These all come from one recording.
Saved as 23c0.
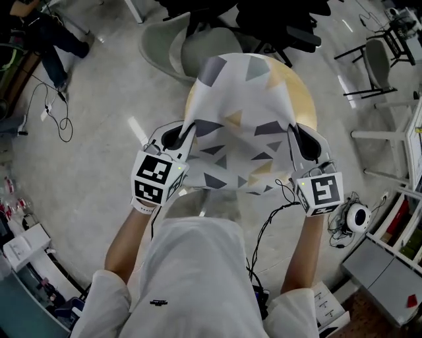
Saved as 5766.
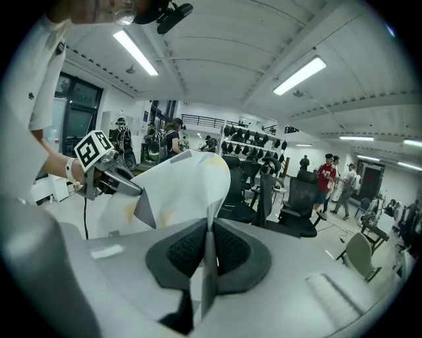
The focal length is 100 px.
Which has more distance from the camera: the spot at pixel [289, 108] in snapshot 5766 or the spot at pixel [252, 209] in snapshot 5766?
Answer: The spot at pixel [289, 108] in snapshot 5766
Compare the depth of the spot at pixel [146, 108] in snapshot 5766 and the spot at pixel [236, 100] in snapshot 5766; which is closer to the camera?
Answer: The spot at pixel [236, 100] in snapshot 5766
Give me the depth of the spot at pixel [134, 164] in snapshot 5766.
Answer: 2.23 metres
